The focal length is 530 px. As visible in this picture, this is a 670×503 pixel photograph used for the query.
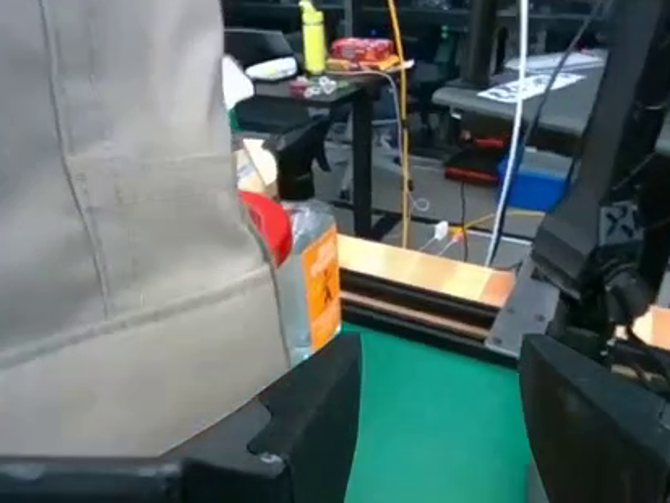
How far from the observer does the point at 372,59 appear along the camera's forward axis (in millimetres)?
2031

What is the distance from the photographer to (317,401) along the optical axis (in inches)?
2.91

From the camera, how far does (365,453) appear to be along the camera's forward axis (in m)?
0.413

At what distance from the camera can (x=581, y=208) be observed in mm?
388

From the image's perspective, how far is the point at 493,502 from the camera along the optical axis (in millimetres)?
368

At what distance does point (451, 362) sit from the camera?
19.67 inches

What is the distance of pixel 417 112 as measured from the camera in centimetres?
340.6

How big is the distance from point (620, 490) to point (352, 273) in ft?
1.847

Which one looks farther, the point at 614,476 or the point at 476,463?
the point at 476,463

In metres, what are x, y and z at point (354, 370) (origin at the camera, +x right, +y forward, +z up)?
(0.004, 0.091, -0.021)

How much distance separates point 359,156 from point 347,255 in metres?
1.409

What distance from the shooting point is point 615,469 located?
0.065 m

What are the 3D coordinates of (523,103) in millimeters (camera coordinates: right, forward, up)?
(293, 801, 231)

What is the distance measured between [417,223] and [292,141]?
209.8 centimetres

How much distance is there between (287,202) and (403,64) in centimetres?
177.7

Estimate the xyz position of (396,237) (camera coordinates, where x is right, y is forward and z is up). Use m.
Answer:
(0.275, 2.311, 0.060)

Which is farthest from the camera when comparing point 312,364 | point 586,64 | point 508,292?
point 586,64

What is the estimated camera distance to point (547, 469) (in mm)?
86

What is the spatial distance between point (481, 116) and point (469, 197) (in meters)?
1.981

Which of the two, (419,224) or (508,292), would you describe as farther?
(419,224)

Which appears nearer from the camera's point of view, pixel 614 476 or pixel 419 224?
pixel 614 476

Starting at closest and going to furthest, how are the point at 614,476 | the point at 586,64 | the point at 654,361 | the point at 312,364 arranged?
the point at 614,476
the point at 312,364
the point at 654,361
the point at 586,64
